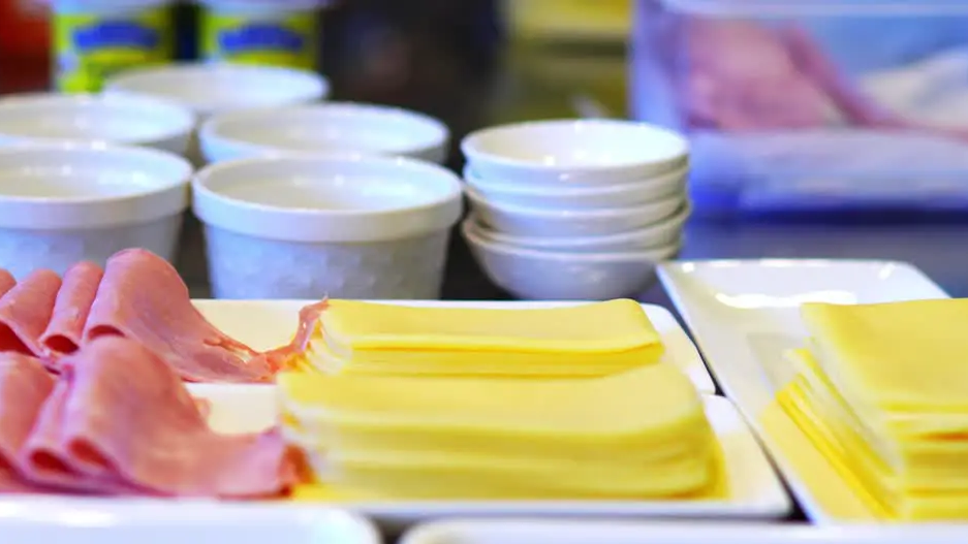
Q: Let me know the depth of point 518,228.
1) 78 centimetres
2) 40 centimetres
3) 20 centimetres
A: 1
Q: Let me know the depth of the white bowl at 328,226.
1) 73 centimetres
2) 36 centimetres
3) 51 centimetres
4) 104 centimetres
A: 1
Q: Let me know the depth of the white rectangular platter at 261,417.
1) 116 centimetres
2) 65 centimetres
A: 2
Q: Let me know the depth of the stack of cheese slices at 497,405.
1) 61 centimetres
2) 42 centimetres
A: 1
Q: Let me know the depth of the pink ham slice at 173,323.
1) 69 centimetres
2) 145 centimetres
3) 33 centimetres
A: 1
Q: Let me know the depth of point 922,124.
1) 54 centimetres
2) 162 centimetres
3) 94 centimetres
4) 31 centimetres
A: 3
